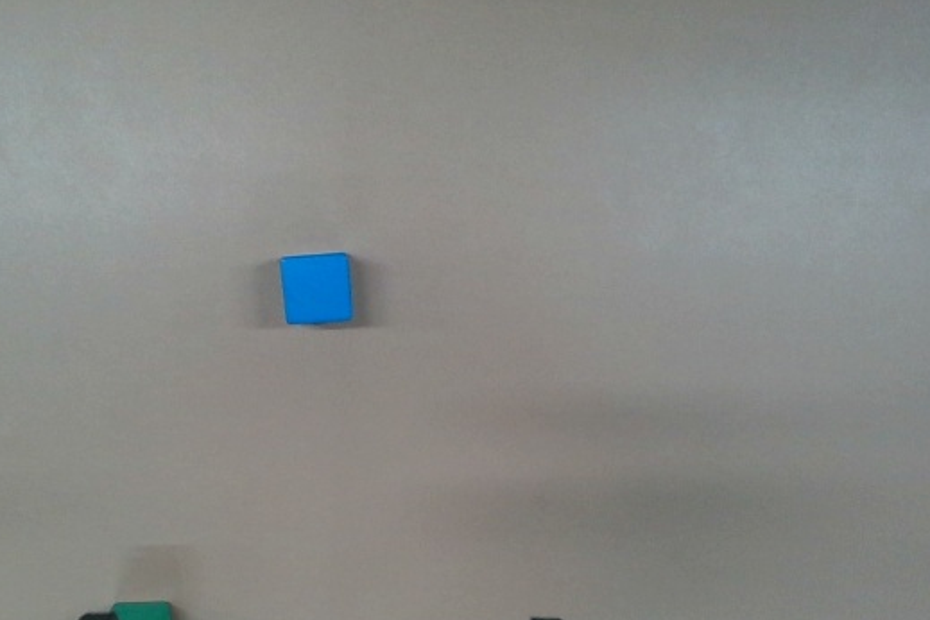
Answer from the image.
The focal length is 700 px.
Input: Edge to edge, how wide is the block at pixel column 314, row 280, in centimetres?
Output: About 5 centimetres
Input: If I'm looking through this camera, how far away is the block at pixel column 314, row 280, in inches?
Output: About 20 inches
